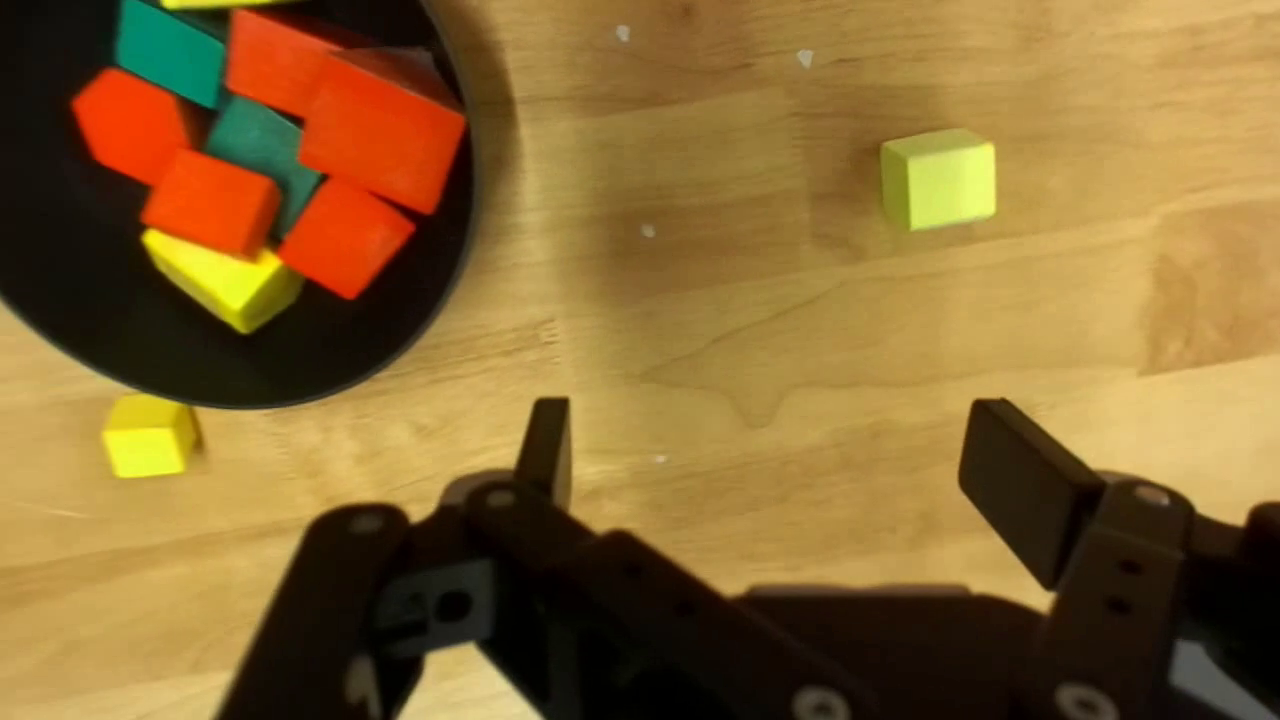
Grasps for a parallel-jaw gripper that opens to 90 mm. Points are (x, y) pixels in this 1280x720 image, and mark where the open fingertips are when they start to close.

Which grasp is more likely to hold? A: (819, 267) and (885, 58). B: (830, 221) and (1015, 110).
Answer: B

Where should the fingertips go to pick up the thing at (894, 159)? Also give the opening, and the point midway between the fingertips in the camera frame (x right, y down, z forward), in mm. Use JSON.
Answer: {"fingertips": [[891, 277], [946, 68]], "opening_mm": 84, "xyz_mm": [113, -77, 301]}

